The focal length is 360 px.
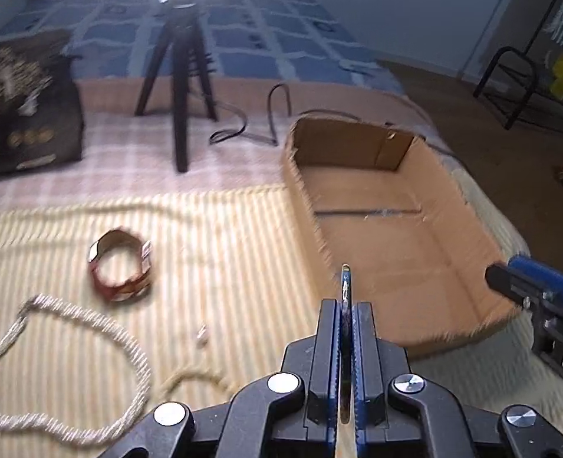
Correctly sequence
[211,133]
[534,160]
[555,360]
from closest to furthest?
1. [555,360]
2. [211,133]
3. [534,160]

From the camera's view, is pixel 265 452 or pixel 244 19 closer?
pixel 265 452

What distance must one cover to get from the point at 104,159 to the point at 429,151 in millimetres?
379

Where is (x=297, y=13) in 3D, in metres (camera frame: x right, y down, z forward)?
(0.026, -0.654, 0.975)

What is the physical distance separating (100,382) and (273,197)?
9.85 inches

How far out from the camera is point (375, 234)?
14.56 inches

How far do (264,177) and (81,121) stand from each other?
0.228 m

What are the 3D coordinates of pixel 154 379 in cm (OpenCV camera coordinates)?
(-9.5, 10.8, 23.8)

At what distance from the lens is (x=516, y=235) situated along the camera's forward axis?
16.35 inches

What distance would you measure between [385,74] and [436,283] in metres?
0.589

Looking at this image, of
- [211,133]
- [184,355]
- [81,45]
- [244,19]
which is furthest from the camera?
[244,19]

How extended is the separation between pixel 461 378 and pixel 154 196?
339 mm

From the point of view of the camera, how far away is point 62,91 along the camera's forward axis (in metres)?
0.304

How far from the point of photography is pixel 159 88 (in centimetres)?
49.3

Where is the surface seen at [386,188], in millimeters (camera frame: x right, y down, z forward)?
(126, -49, 425)

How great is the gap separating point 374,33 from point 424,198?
63.23 inches

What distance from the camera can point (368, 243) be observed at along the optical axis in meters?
0.359

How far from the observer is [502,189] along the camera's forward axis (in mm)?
1170

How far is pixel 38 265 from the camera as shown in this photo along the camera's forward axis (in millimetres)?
271

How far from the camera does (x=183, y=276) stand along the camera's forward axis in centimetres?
30.1

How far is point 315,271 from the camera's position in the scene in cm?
29.1

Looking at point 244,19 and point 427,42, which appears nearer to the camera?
point 244,19
